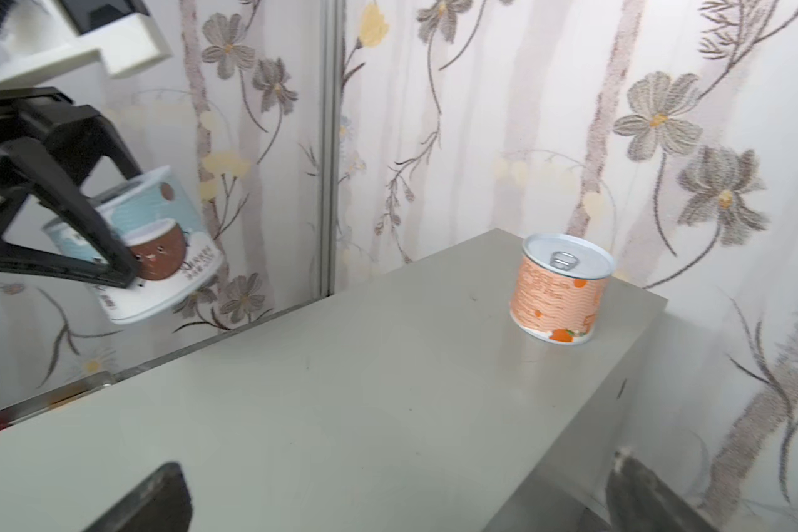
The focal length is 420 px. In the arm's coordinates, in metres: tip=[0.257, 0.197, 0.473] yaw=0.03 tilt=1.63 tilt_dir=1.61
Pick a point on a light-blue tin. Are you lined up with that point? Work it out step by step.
Light-blue tin: pixel (164, 248)
Going straight down, the gripper lands: below the picture
Gap right in the picture ≈ -0.130 m
Gap up in the picture ≈ 0.161 m
Picture right, in the arm's axes = (cos(yaw), sin(yaw)) = (cos(0.03), sin(0.03)) = (1.000, 0.030)
Picture up, in the arm's axes = (-sin(yaw), cos(yaw)) = (-0.030, 1.000)
Move = gap right × picture right + gap up × picture up = -0.130 × (1.000, 0.030) + 0.161 × (-0.030, 1.000) = (-0.135, 0.157) m
Target = tip + move = (0.257, 0.197) + (-0.135, 0.157) = (0.122, 0.354) m
Distance to move = √((-0.135)² + 0.157²) = 0.207 m
Lined up (within 0.02 m)? 0.207 ≥ 0.02, so no
